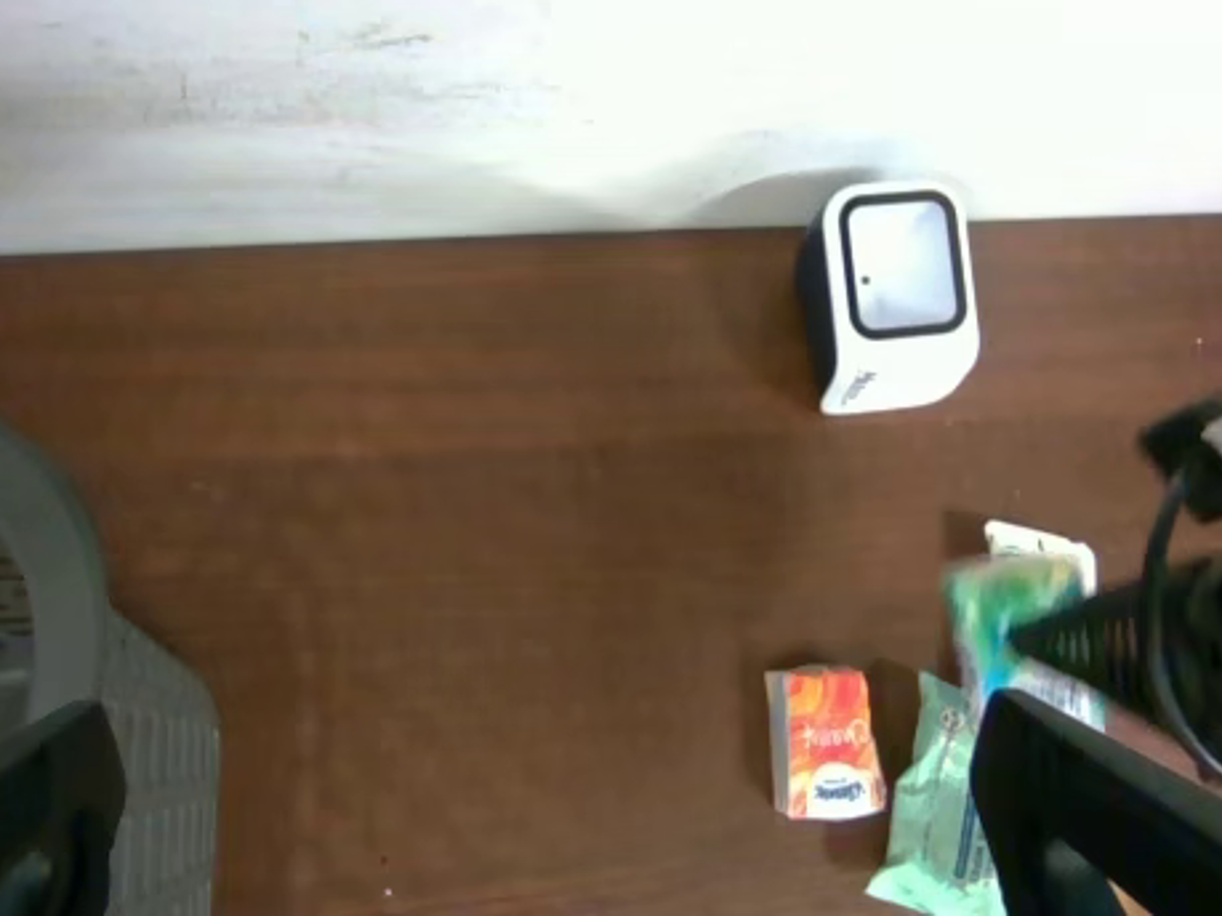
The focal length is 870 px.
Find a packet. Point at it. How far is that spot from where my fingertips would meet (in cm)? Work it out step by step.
Where the fingertips would meet: at (545, 744), depth ≈ 9.5 cm
Packet: at (826, 770), depth ≈ 45.8 cm
Forward = object depth - fingertip depth = 45.8 - 9.5 = 36.3 cm
Right of the fingertips ≈ 14.6 cm
Down from the fingertips ≈ 14.3 cm
Straight-line distance = √(forward² + right² + down²) = √(36.3² + 14.6² + 14.3²) = 41.7 cm
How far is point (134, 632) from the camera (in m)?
0.357
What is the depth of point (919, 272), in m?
0.514
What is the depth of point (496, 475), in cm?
53.6
